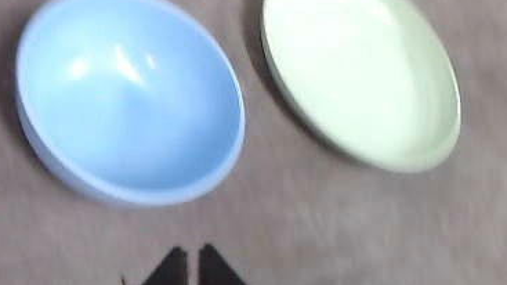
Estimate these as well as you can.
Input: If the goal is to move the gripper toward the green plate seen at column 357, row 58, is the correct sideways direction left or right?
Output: right
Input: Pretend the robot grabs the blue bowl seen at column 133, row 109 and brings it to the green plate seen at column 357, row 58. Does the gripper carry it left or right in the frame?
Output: right
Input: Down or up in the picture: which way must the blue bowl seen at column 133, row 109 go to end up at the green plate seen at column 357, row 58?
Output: up
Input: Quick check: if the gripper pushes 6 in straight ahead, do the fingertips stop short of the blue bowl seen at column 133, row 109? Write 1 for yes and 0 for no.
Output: 1
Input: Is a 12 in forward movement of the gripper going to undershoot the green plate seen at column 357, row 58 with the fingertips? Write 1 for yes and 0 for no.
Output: 1
